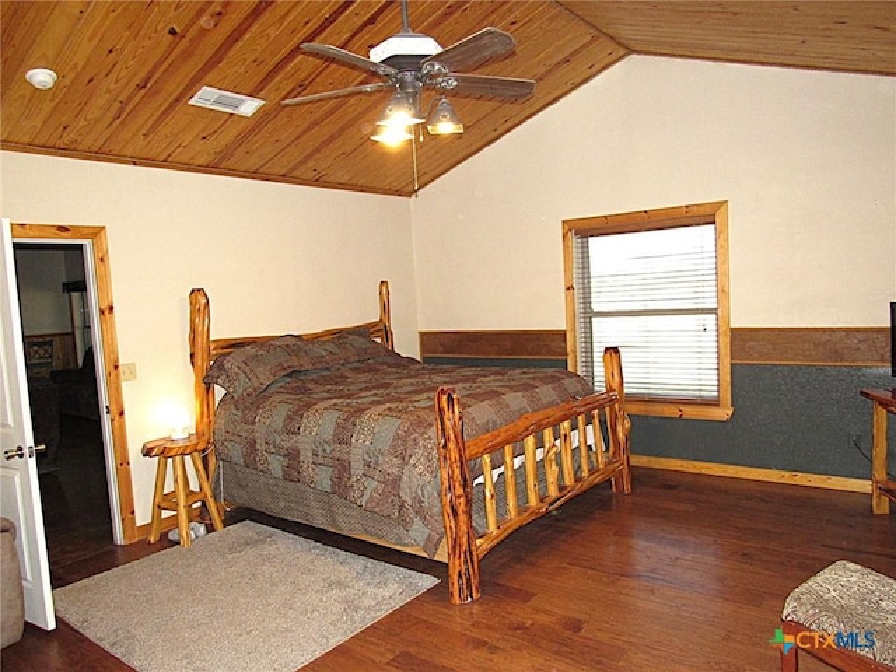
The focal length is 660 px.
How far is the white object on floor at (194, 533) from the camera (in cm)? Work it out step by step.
Edges: (168, 540), (207, 526)
True size ≈ 26.3 cm
Size in pixels = sqrt((207 - 168)^2 + (540 - 526)^2) = 41 px
Distance = focal length * true size / size in pixels = 660 * 26.3 / 41 = 423.4 cm
